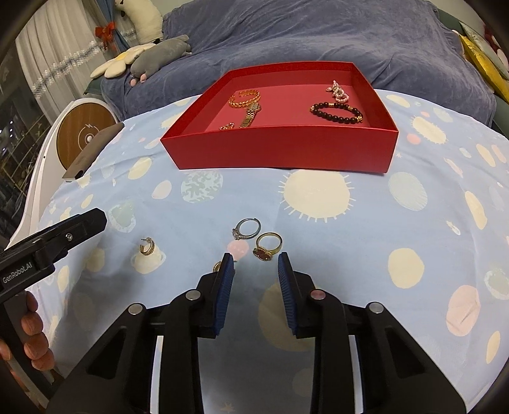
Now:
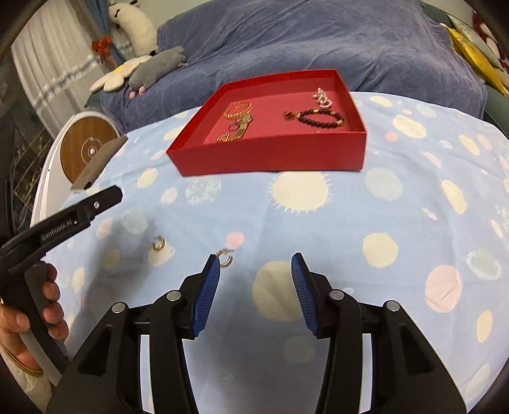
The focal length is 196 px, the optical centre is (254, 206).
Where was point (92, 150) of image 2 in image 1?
[89, 137]
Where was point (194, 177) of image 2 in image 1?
[192, 170]
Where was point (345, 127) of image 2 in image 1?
[365, 124]
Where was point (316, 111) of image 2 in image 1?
[331, 105]
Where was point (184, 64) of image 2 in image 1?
[189, 53]
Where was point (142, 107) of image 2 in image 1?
[143, 95]
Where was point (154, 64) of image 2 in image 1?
[157, 51]
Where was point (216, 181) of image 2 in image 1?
[217, 175]
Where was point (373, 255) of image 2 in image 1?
[398, 274]
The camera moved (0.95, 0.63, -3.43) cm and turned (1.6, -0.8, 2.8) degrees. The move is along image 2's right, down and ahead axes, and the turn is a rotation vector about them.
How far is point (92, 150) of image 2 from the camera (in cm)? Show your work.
In image 1: (89, 137)
Lens distortion: too large to triangulate
Depth ~ 83.0 cm
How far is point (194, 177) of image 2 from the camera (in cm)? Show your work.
In image 1: (192, 170)
Lens distortion: small
Corrected for the turn = (192, 170) rotated by (-1.6, 0.8, -2.8) degrees = (194, 179)
Shift in y = 179 - 177 = 2 px, too small to triangulate
Depth ~ 26.0 cm
